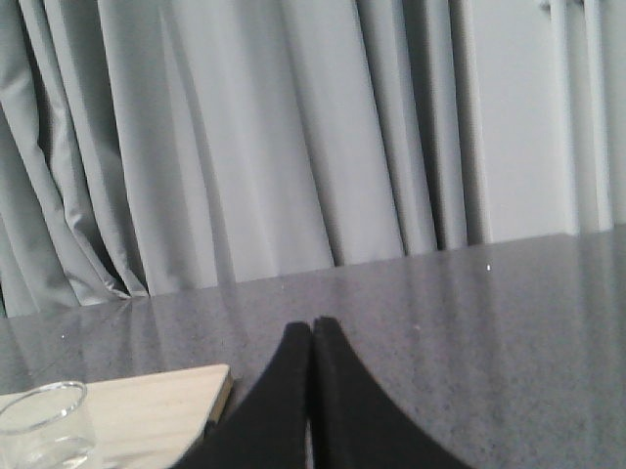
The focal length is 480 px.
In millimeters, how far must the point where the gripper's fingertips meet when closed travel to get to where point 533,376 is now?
296

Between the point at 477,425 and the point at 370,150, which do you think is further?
the point at 370,150

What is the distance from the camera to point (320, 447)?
8.9 centimetres

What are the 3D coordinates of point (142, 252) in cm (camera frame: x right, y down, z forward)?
(-26.5, 4.4, 73.4)

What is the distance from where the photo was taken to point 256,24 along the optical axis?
0.685 metres

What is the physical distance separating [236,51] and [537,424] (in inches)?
23.31

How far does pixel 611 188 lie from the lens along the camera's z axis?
0.719m

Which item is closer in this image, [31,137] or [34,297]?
[31,137]

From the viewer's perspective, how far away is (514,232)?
0.742 meters

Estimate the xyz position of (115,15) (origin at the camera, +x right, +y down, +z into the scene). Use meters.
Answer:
(-0.281, -0.293, 0.679)

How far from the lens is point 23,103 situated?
27.00 inches

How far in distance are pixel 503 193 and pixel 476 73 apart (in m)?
0.183

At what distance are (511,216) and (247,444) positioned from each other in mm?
740

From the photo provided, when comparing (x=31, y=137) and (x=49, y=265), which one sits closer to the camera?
(x=31, y=137)

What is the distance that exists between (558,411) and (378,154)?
470 millimetres

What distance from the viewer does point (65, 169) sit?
0.694 metres

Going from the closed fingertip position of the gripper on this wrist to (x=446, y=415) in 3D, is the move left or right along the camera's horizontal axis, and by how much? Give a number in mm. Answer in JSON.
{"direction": "right", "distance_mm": 86}

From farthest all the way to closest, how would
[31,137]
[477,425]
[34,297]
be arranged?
[34,297], [31,137], [477,425]

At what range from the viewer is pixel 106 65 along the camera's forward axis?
0.714 m

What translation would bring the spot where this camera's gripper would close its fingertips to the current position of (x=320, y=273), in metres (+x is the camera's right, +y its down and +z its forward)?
(0.006, 0.043, 0.607)

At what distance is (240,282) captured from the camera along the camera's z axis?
74.5cm

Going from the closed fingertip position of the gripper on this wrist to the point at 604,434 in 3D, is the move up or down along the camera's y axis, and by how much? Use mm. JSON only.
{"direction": "down", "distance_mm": 90}

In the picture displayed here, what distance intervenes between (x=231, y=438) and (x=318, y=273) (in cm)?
65.9

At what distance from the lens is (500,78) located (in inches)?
27.73

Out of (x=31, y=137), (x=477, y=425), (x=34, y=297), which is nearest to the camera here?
(x=477, y=425)

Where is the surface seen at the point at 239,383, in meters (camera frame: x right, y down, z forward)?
(-0.067, 0.138, 0.415)

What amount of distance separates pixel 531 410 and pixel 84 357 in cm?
45.7
